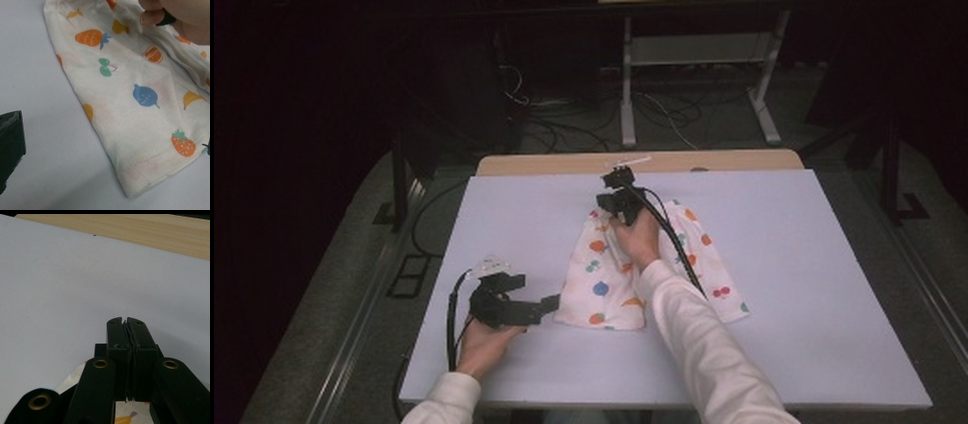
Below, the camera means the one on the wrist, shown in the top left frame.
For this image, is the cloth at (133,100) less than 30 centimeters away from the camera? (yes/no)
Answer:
Yes.
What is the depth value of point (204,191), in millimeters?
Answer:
It's roughly 160 millimeters from the lens.
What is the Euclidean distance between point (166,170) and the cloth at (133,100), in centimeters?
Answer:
It's about 7 centimeters.
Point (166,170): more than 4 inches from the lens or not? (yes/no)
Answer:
Yes.
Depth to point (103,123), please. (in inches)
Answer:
About 6 inches.
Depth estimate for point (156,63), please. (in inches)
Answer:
9 inches.
